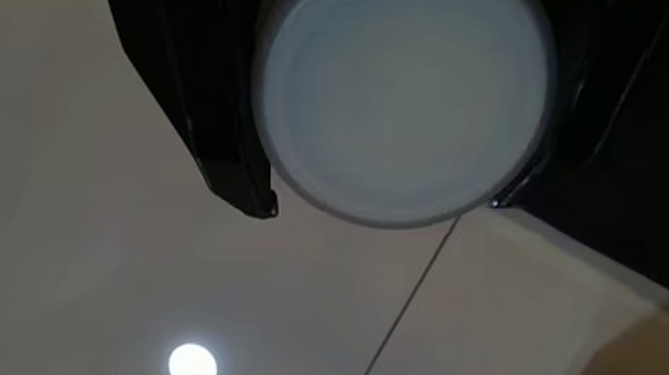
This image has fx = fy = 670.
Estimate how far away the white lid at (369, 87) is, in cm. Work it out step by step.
Physical size: about 3.3 cm
Opposite edges: (258, 87), (548, 87)
Apparent size = 548 - 258 = 290 px
Distance = focal length * physical size / apparent size = 670 * 3.3 / 290 = 7.6 cm
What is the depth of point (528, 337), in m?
0.738
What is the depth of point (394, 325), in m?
0.738
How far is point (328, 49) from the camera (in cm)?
7.3
